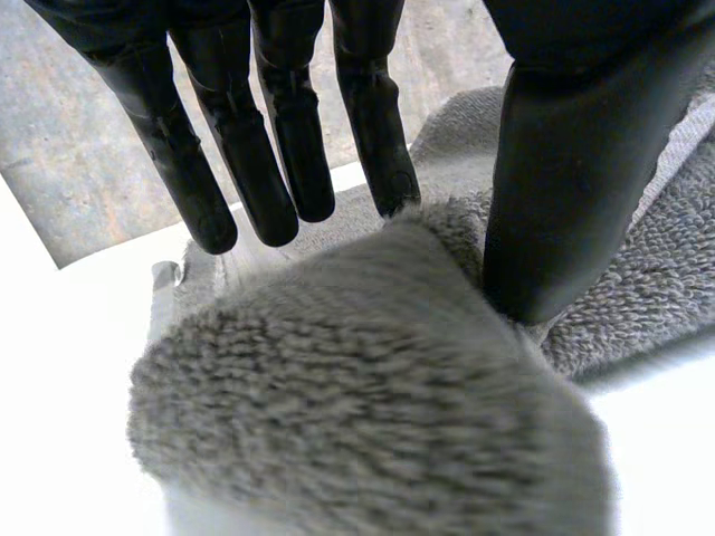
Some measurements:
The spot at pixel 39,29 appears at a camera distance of 512 millimetres.
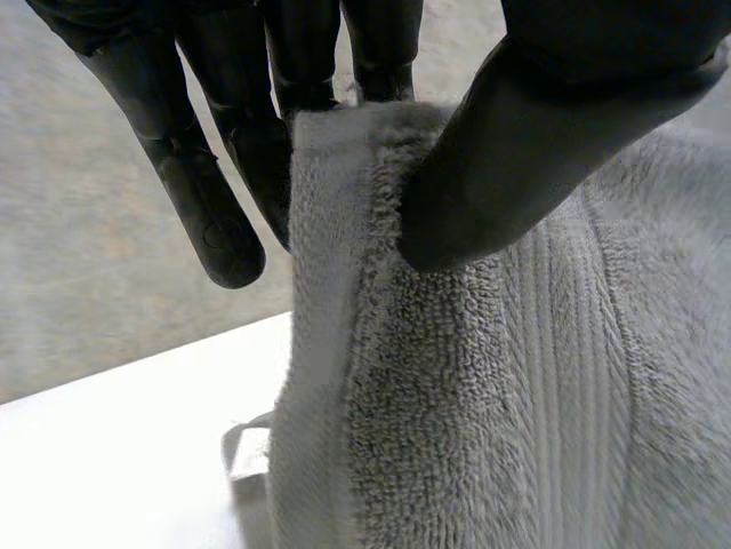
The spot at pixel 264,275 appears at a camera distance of 636 millimetres.
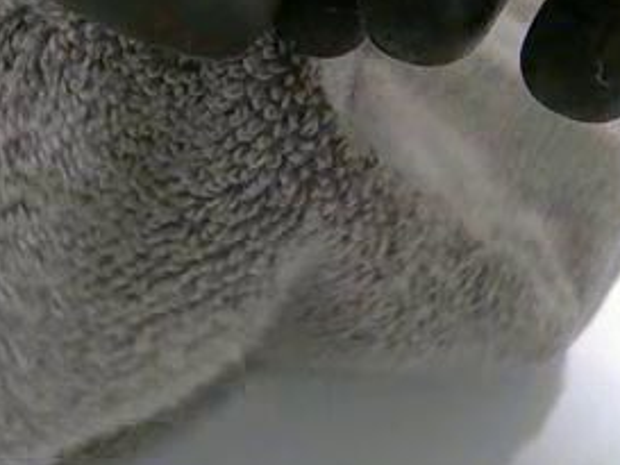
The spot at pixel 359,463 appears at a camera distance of 308 millimetres.
